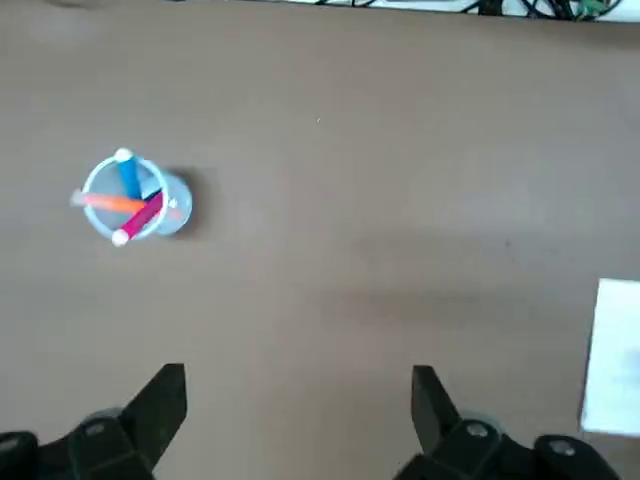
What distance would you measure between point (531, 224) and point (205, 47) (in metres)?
0.495

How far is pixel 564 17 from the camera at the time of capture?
51.0cm

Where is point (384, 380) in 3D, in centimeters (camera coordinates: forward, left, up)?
(53.1, -8.6, -18.5)

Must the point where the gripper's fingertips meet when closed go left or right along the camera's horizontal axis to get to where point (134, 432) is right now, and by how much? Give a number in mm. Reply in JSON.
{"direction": "left", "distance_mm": 43}

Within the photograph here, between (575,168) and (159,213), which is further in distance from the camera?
(575,168)

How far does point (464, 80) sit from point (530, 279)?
0.283 m

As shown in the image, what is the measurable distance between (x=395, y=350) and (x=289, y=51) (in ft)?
1.391

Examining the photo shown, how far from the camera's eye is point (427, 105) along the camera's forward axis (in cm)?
51.3

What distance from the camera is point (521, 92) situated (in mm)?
514

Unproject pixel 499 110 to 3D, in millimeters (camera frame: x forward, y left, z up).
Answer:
(515, -237, 181)

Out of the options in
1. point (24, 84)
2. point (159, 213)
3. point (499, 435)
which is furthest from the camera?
point (24, 84)

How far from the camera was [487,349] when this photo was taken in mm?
532

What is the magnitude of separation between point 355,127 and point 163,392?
1.480ft

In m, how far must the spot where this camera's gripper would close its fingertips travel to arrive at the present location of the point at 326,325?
0.375

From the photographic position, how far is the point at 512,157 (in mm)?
519

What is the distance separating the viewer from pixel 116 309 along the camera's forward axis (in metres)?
0.520

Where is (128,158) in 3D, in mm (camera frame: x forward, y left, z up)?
(404, 202, 91)

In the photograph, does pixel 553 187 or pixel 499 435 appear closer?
pixel 499 435

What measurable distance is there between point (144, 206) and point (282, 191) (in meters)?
0.170

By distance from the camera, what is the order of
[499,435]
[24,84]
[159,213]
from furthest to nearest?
[24,84] > [159,213] > [499,435]

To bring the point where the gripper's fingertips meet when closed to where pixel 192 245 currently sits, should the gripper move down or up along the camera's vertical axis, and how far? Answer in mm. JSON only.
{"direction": "up", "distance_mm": 51}

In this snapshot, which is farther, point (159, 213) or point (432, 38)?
point (432, 38)

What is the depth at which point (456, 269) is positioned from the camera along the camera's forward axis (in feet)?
1.724

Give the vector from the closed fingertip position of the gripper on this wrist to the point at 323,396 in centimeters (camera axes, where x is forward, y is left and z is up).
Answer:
(37.5, -1.1, -15.6)

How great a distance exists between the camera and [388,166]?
51.6cm

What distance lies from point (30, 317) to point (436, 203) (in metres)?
0.568

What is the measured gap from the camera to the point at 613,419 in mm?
538
